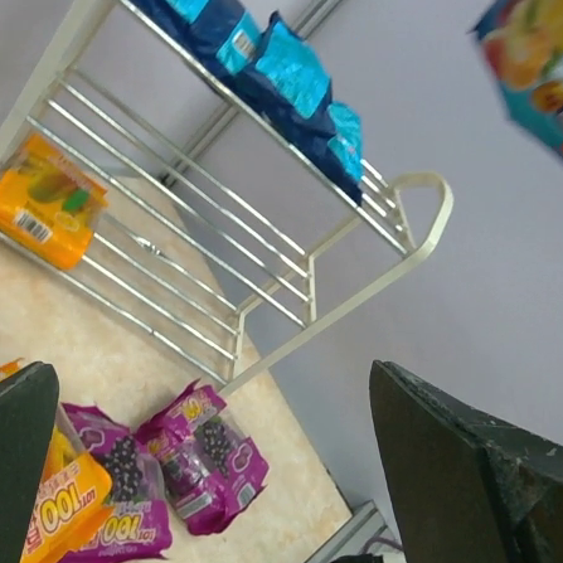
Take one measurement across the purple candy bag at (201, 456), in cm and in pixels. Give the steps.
Physical size ≈ 15.1 cm
Opposite edges: (169, 404), (238, 513)
Size in the image = √((238 − 169)² + (513 − 404)²) = 129 px
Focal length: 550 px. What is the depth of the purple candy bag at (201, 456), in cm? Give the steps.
Depth = focal length × physical size ÷ size in the image = 550 × 15.1 ÷ 129 = 64.4 cm
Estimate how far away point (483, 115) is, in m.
0.767
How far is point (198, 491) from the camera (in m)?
0.622
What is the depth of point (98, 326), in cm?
74.4
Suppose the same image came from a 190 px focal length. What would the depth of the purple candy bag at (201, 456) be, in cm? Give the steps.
Depth = focal length × physical size ÷ size in the image = 190 × 15.1 ÷ 129 = 22.2 cm
